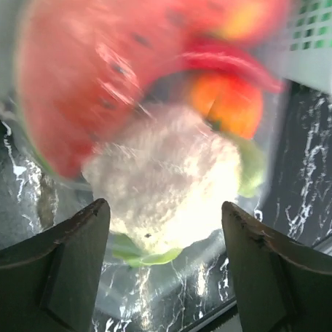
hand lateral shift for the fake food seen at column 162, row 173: left 0.3 cm
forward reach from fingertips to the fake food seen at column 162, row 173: 2.4 cm
